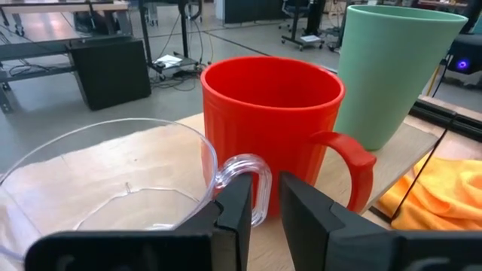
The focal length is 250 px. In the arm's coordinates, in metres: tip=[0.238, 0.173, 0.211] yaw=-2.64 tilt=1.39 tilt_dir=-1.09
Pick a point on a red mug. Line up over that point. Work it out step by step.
Red mug: pixel (271, 128)
Spot straight below the gripper: (253, 261)
Error right in the picture ≈ 0.002 m
Error up in the picture ≈ 0.023 m
Picture right, in the arm's axes = (cos(yaw), sin(yaw)) = (cos(-2.64), sin(-2.64)) = (-0.877, -0.481)
Picture up, in the arm's axes = (-sin(yaw), cos(yaw)) = (0.481, -0.877)
Move = error right × picture right + error up × picture up = 0.002 × (-0.877, -0.481) + 0.023 × (0.481, -0.877) = (0.009, -0.021) m
New position = tip + move = (0.238, 0.173) + (0.009, -0.021) = (0.247, 0.152) m
Distance to move = √(0.009² + (-0.021)²) = 0.023 m
Lined up before moving (within 0.02 m)? 0.023 ≥ 0.02, so no
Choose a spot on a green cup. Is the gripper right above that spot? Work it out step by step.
Green cup: pixel (392, 68)
Spot straight below the gripper: (253, 261)
Error right in the picture ≈ 0.107 m
Error up in the picture ≈ 0.110 m
Picture right, in the arm's axes = (cos(yaw), sin(yaw)) = (cos(-2.64), sin(-2.64)) = (-0.877, -0.481)
Picture up, in the arm's axes = (-sin(yaw), cos(yaw)) = (0.481, -0.877)
Move = error right × picture right + error up × picture up = 0.107 × (-0.877, -0.481) + 0.110 × (0.481, -0.877) = (-0.041, -0.148) m
New position = tip + move = (0.238, 0.173) + (-0.041, -0.148) = (0.197, 0.025) m
Distance to move = √((-0.041)² + (-0.148)²) = 0.154 m
Lined up (within 0.02 m)? 0.154 ≥ 0.02, so no
